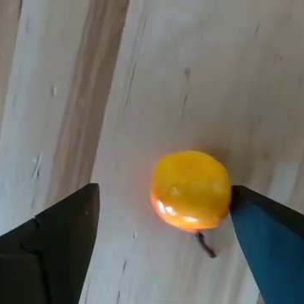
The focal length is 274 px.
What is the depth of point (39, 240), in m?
0.064
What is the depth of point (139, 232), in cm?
12.5
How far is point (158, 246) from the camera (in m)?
0.126
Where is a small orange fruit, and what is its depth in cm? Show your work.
Position in the image: (190, 190)
Opposite edges: (150, 183), (231, 199)
Span in the image = √((231 − 150)² + (199 − 183)²) = 83 px
Actual span ≈ 3.1 cm
Distance from the camera = focal length × actual span / span in the image = 274 × 3.1 / 83 = 10.2 cm
